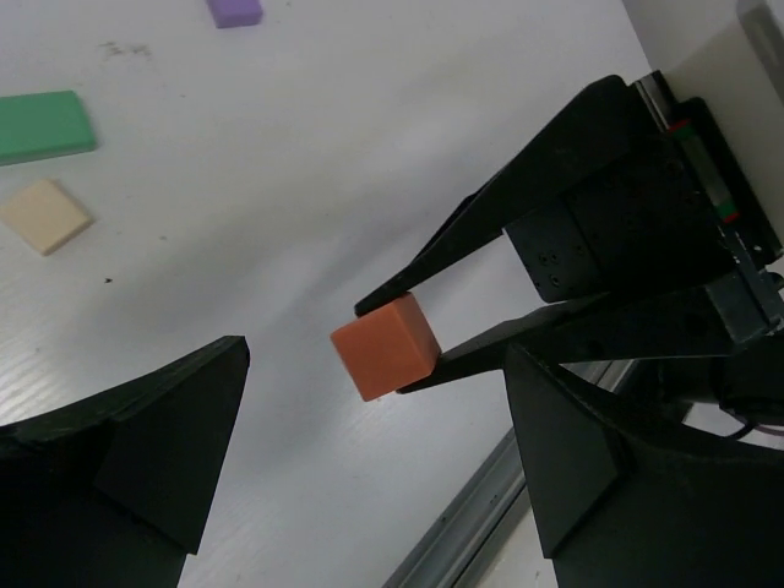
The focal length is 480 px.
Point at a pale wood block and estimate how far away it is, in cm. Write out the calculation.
Location: (42, 213)
Edge pixels: (23, 237), (66, 194)
Apparent span = √((66 − 23)² + (237 − 194)²) = 61 px
Actual span ≈ 3.0 cm
Depth = focal length × actual span ÷ apparent span = 480 × 3.0 ÷ 61 = 23.6 cm
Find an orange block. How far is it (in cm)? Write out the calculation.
Location: (387, 349)
Edge pixels: (348, 370), (429, 328)
Apparent span = √((429 − 348)² + (370 − 328)²) = 91 px
Actual span ≈ 3.5 cm
Depth = focal length × actual span ÷ apparent span = 480 × 3.5 ÷ 91 = 18.5 cm
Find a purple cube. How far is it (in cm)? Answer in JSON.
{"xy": [227, 17], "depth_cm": 30.9}
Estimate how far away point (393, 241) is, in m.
0.374
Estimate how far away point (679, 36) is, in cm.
59.9
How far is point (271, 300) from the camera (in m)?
0.318
